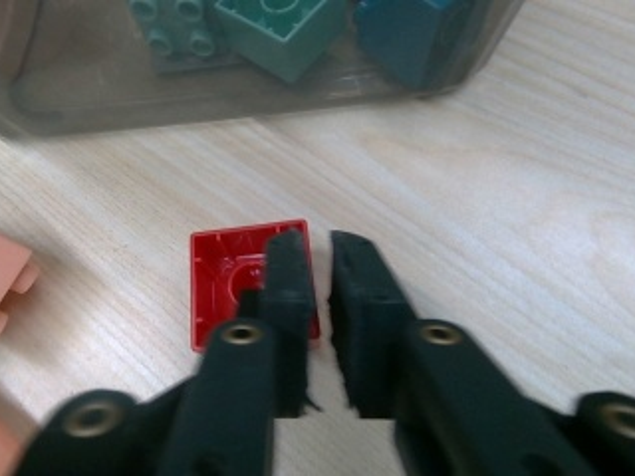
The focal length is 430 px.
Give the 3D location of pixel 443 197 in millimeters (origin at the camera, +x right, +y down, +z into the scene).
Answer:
(40, -13, 143)

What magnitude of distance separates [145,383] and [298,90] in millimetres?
106

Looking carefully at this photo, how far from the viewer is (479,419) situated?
54mm

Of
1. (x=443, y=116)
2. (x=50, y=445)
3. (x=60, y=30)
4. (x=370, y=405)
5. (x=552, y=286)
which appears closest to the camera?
(x=50, y=445)

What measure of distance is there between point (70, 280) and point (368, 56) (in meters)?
0.120

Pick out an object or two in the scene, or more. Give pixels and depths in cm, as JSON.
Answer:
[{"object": "red brick", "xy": [231, 278], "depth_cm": 10.9}]

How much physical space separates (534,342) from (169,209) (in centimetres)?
11.9

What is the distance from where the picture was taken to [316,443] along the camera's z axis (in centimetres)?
11.7

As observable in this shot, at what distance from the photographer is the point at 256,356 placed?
0.213 feet

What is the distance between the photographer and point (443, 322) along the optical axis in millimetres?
75

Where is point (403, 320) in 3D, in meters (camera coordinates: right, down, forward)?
(0.015, 0.014, 0.077)

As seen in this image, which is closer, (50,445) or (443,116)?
(50,445)

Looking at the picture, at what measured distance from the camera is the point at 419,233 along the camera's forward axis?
13.9 cm

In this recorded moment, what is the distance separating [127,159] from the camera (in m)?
0.152

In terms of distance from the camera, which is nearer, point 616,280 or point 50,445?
point 50,445

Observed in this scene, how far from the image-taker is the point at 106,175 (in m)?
0.150

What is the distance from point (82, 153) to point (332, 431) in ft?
0.426

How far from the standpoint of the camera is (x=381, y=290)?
0.079 m
